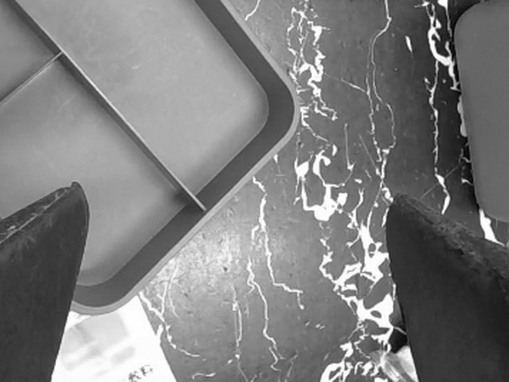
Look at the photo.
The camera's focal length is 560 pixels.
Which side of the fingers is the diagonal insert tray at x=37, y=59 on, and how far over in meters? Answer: Left by 0.097 meters.
